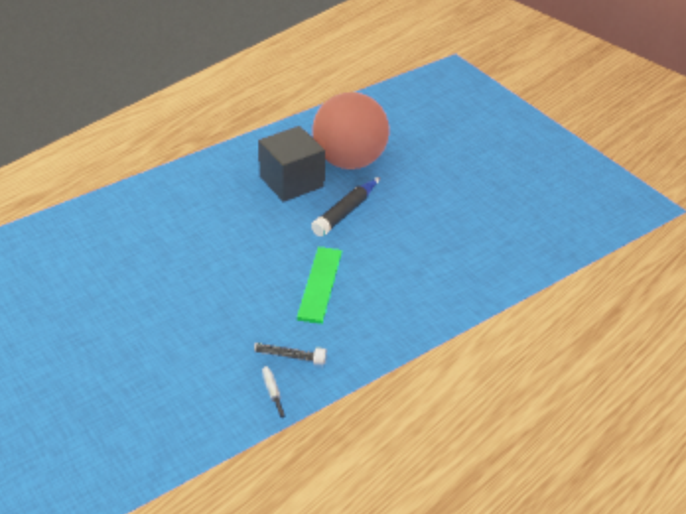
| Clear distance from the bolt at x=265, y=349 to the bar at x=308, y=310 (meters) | 0.034 |
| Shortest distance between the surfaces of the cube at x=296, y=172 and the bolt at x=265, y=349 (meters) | 0.177 |
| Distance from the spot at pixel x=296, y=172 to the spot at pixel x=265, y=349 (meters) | 0.194 |
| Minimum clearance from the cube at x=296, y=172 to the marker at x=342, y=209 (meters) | 0.029 |
